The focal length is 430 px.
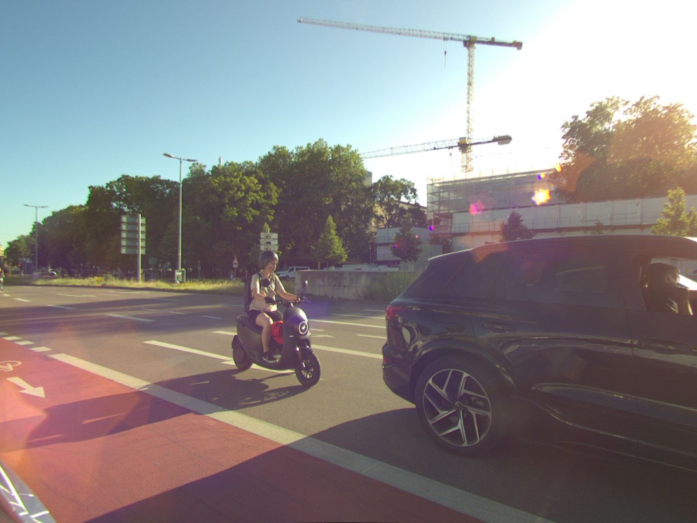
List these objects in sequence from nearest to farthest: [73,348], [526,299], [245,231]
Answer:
[526,299]
[73,348]
[245,231]

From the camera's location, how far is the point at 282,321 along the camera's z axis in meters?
5.87

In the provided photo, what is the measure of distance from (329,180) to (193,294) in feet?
189

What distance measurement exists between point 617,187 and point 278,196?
46401 millimetres

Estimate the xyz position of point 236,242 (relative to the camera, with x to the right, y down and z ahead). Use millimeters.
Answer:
(-16043, -2660, 62318)

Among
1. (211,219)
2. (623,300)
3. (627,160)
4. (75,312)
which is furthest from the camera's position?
(211,219)

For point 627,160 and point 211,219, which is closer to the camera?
point 627,160

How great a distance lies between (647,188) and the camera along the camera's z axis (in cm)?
4782

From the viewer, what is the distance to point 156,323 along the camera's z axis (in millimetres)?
11696

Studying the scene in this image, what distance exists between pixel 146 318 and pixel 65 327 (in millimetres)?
2222

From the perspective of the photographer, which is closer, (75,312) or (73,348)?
(73,348)

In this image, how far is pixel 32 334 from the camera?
10.1 m

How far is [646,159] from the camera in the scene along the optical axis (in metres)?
47.1

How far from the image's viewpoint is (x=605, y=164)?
5100 centimetres

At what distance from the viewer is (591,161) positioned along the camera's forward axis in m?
52.3

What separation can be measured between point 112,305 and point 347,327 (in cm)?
1213

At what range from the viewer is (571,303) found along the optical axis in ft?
9.79

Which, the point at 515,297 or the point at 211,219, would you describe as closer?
the point at 515,297

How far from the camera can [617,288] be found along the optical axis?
2781mm

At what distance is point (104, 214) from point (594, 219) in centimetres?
7825

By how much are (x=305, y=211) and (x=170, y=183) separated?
26681 mm

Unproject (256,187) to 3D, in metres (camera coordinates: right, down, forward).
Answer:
(-13.92, -10.86, 65.47)

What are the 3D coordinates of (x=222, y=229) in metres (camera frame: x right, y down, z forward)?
(-19.81, -4.86, 68.39)
